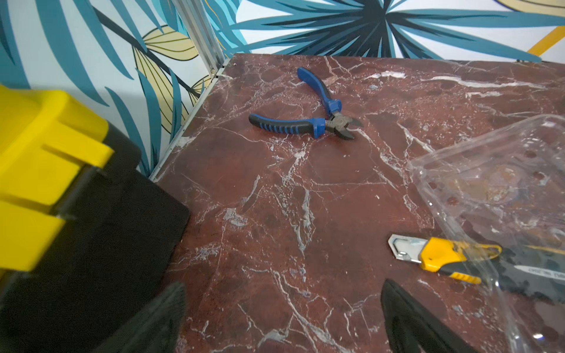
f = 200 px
1. How deep is the yellow utility knife relative to the fingertips, in the gripper's pointing direction? Report lengths in millimeters. Tell me briefly.
Close to 50 millimeters.
2. Give the horizontal offset in the image from the fingertips to the yellow utility knife. Report lengths in millimeters. Tell me briefly.
Roughly 145 millimeters to the right for the yellow utility knife.
